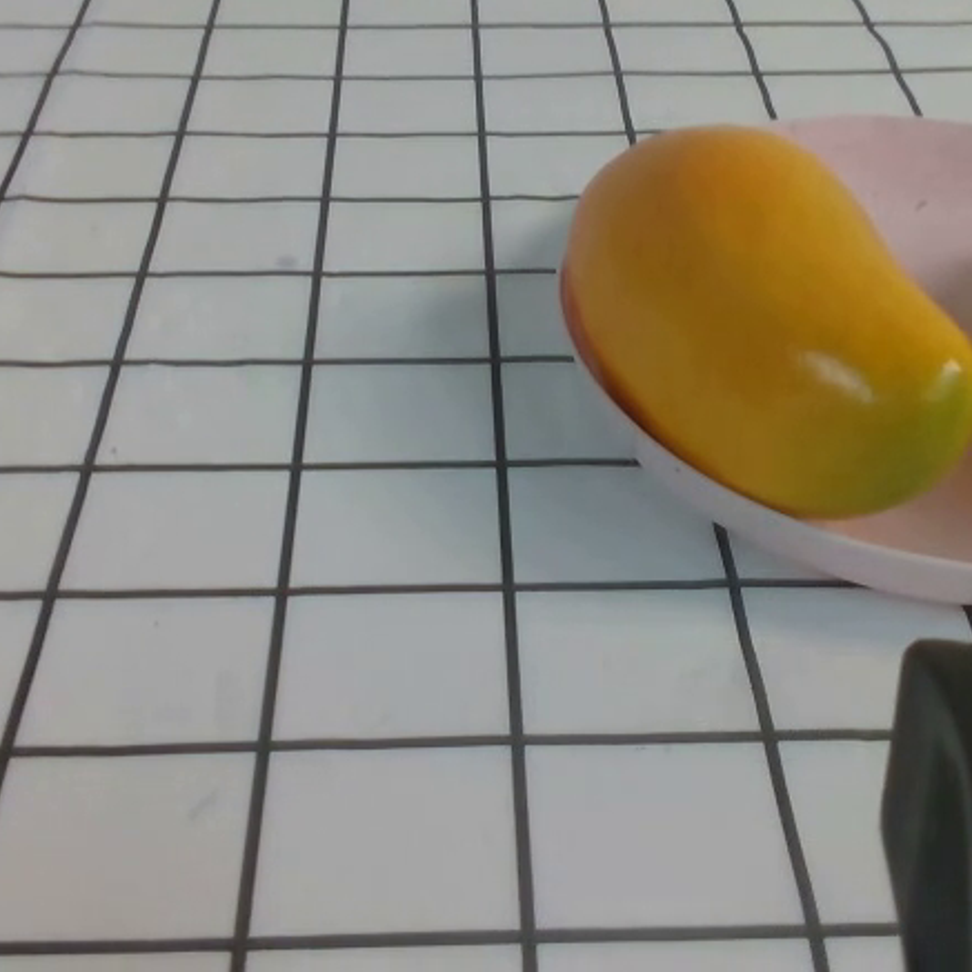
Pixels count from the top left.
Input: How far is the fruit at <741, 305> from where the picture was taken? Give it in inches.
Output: Roughly 10.6 inches.
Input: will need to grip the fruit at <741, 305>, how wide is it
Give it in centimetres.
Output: Roughly 6.3 centimetres.
